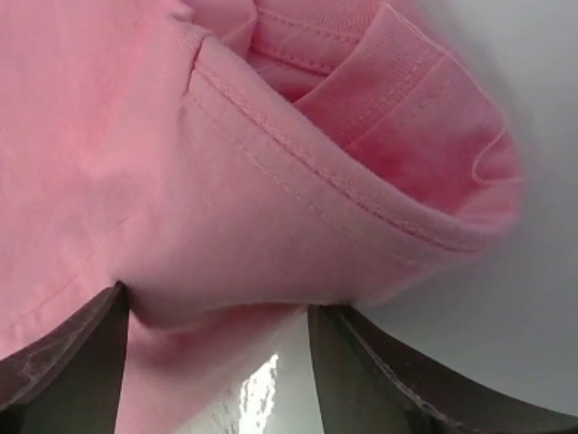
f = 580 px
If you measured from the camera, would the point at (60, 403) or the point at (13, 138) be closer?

The point at (60, 403) sits closer.

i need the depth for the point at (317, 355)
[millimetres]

About 142mm.

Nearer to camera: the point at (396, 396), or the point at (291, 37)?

Looks like the point at (396, 396).

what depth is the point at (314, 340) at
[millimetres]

About 147mm.

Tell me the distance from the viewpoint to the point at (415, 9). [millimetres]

Maybe 139mm.

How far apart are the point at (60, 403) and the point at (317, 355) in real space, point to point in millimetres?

It's about 71mm.

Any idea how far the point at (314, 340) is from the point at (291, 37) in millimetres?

I'd say 78mm.

